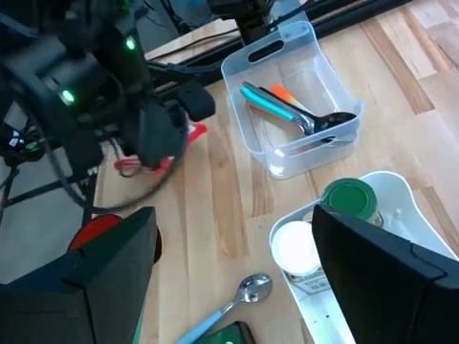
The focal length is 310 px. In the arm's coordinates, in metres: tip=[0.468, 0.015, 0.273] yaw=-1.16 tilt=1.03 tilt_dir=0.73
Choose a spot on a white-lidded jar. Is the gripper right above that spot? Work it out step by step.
White-lidded jar: at (293, 245)
Spot straight below the gripper: (348, 324)
Offset right in the image ≈ -0.019 m
Offset up in the image ≈ 0.049 m
Image right, in the arm's axes = (cos(yaw), sin(yaw)) = (cos(-1.16), sin(-1.16)) = (0.399, -0.917)
Image up, in the arm's axes = (-sin(yaw), cos(yaw)) = (0.917, 0.399)
Move = offset right × image right + offset up × image up = -0.019 × (0.399, -0.917) + 0.049 × (0.917, 0.399) = (0.037, 0.037) m
Goal = tip + move = (0.468, 0.015) + (0.037, 0.037) = (0.505, 0.052) m
Length of the move = √(0.037² + 0.037²) = 0.052 m
Lined up (within 0.02 m)? 0.052 ≥ 0.02, so no
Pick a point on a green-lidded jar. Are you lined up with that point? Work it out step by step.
Green-lidded jar: at (348, 196)
Spot straight below the gripper: (348, 324)
Offset right in the image ≈ 0.033 m
Offset up in the image ≈ 0.083 m
Image right, in the arm's axes = (cos(yaw), sin(yaw)) = (cos(-1.16), sin(-1.16)) = (0.399, -0.917)
Image up, in the arm's axes = (-sin(yaw), cos(yaw)) = (0.917, 0.399)
Move = offset right × image right + offset up × image up = 0.033 × (0.399, -0.917) + 0.083 × (0.917, 0.399) = (0.089, 0.003) m
Goal = tip + move = (0.468, 0.015) + (0.089, 0.003) = (0.557, 0.018) m
Length of the move = √(0.089² + 0.003²) = 0.089 m
Lined up (within 0.02 m)? 0.089 ≥ 0.02, so no
